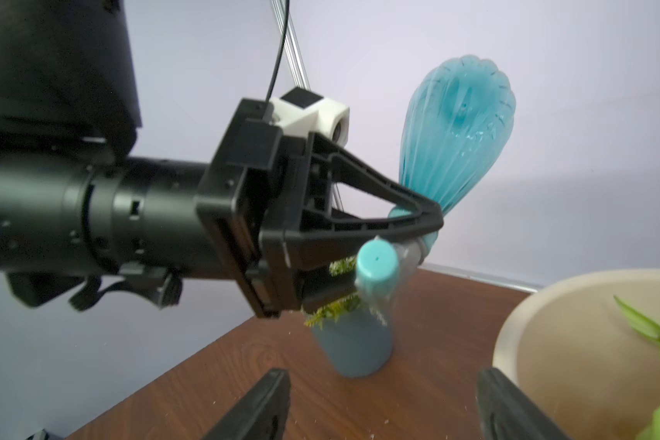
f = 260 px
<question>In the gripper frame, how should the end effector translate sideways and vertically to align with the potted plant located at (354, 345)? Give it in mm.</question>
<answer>Left by 27 millimeters, down by 213 millimeters.</answer>
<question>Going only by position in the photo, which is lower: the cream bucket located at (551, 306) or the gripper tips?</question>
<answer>The gripper tips.</answer>
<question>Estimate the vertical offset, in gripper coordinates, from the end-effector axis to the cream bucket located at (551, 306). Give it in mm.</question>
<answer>Down by 48 millimeters.</answer>
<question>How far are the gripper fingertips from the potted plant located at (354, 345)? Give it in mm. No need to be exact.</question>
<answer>297 millimeters.</answer>
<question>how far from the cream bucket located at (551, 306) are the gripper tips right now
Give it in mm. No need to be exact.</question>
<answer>171 millimeters.</answer>
